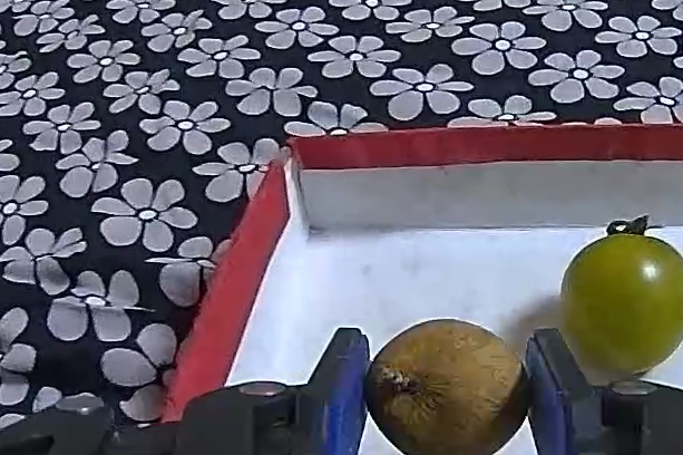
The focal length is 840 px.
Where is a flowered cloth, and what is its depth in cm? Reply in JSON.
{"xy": [344, 10], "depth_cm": 39.4}
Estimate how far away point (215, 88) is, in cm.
34.1
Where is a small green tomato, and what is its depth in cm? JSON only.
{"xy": [628, 306], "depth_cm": 19.7}
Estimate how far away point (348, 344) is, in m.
0.141
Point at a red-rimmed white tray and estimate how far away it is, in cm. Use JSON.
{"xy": [679, 146], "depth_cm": 23.8}
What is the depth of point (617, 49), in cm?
35.0
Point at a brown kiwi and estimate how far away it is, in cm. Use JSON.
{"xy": [447, 391], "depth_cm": 13.8}
